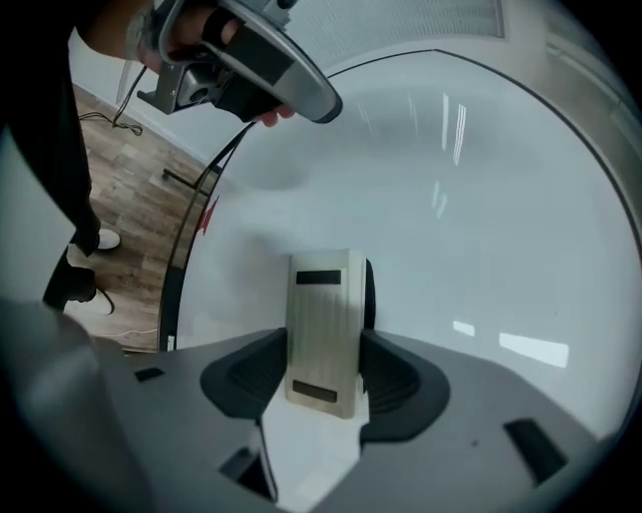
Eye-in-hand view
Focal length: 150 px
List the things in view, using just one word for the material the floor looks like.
Wood
How long would a straight line from the spot at 356,223 to the eraser located at 326,302 be? [inches]
Approximately 2.7 in.
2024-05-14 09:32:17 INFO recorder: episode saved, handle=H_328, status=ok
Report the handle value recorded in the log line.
The handle value is H_328.
camera to the eraser located at 326,302 distance pls
[inches]
3.7 in, roughly.
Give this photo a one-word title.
Gripping
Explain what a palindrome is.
A palindrome is a word or phrase that reads the same forwards and backwards, such as "level".
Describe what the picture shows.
A gripper with black fingers holds a pale rectangular block with two dark strips in front of a glossy white surface, while a person's hand holds another grey device at the upper left.
